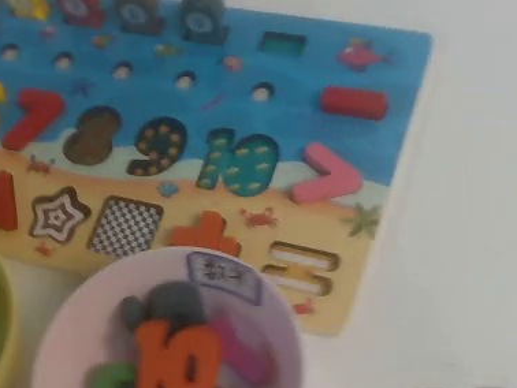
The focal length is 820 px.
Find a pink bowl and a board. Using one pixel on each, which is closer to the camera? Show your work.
Pink bowl: at (88, 335), depth ≈ 40.0 cm
Board: at (252, 146), depth ≈ 44.5 cm
Compare the depths: 40.0 < 44.5
Closer to the camera: pink bowl
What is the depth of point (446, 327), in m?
0.387
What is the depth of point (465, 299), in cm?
39.0
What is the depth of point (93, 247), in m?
0.440
